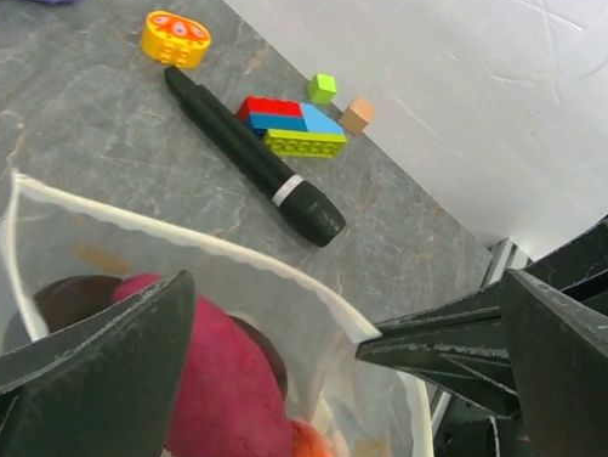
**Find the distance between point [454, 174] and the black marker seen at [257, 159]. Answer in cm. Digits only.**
28.6

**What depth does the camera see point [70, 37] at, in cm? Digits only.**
51.6

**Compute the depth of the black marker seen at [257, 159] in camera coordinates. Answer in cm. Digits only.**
51.6

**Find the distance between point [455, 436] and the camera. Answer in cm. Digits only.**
48.2

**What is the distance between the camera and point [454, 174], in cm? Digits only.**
67.0

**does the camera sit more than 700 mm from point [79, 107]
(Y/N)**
N

